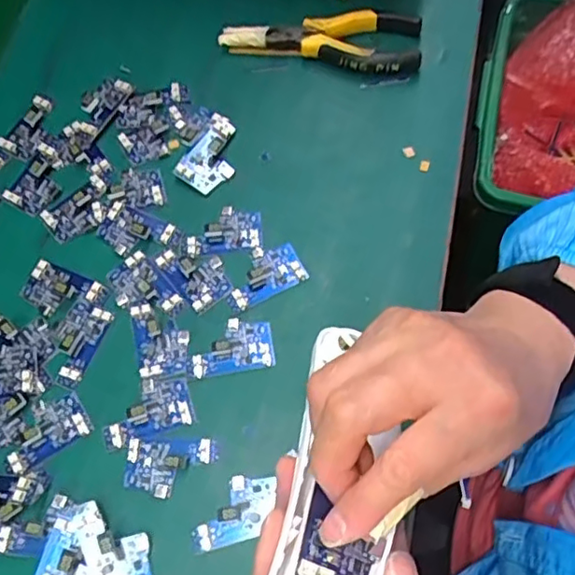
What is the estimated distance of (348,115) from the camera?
1.587 feet

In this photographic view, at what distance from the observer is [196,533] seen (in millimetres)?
353

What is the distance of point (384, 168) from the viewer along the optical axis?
1.489ft

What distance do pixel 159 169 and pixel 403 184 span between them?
0.186 metres

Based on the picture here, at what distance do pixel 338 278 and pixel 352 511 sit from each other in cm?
22.3

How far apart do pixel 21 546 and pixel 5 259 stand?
0.204 metres

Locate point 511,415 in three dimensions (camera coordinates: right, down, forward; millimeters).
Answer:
(83, 47, 215)

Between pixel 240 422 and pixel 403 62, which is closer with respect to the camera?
pixel 240 422

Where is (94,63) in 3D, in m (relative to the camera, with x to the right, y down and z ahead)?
(-0.159, -0.184, 0.521)

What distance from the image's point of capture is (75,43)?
0.526m

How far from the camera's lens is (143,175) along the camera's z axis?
0.472 meters

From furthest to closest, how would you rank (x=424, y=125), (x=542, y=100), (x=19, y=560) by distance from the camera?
(x=542, y=100)
(x=424, y=125)
(x=19, y=560)

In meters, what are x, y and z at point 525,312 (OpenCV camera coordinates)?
(0.113, 0.012, 0.280)

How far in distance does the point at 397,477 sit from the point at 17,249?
0.353 metres

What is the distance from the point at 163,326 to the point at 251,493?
130 millimetres

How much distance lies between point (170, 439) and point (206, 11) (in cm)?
36.7

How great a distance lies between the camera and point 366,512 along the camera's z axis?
219 mm

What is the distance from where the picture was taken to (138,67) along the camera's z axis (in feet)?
1.702

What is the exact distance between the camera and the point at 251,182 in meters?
0.464

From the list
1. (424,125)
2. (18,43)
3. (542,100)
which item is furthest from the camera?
(542,100)

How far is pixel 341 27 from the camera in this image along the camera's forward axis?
50.9 cm

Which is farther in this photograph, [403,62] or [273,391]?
[403,62]

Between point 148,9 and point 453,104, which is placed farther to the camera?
point 148,9
